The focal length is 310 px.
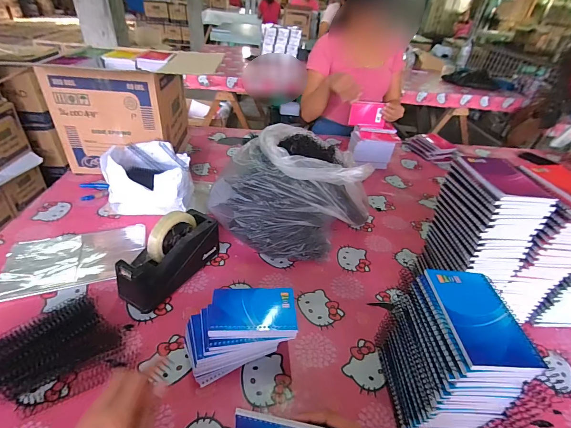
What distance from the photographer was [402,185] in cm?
103.4

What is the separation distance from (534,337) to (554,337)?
42mm

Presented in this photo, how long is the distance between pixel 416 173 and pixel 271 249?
73.2cm

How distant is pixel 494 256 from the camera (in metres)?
0.49

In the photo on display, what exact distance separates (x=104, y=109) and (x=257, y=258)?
58.1 centimetres

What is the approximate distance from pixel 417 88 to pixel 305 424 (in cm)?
253.1

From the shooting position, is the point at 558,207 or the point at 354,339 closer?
the point at 558,207

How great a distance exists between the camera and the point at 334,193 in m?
0.72

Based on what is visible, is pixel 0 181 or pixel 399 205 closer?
pixel 399 205

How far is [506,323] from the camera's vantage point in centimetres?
35.4

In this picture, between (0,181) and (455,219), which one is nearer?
(455,219)

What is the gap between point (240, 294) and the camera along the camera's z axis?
51.4cm

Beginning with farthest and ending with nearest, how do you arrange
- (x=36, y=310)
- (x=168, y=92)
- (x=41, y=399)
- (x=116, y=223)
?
(x=168, y=92) → (x=116, y=223) → (x=36, y=310) → (x=41, y=399)

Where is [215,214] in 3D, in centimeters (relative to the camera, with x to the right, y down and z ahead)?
(-16.8, 0.2, 73.7)

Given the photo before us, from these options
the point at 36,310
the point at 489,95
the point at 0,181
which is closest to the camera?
the point at 36,310

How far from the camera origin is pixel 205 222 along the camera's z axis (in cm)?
64.4

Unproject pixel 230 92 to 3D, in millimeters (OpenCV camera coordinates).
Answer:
(-389, -856, 2167)

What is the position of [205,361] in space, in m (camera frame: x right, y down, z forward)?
(-0.119, 0.220, 0.458)

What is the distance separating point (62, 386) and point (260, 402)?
0.29m

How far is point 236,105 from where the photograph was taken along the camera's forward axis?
7.495ft

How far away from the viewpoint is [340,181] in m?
0.57

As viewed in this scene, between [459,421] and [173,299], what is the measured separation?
0.49 m

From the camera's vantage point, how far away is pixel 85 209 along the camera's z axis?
79.6cm
